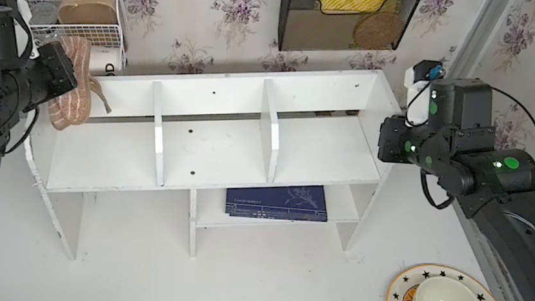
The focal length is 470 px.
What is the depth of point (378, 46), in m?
1.03
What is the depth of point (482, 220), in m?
0.51
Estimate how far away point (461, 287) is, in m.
0.86
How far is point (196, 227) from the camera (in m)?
0.88
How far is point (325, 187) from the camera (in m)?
0.93
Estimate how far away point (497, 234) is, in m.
0.55
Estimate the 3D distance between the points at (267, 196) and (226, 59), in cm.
43.8
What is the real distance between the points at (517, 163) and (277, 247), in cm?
53.3
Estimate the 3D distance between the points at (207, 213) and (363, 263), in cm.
34.7
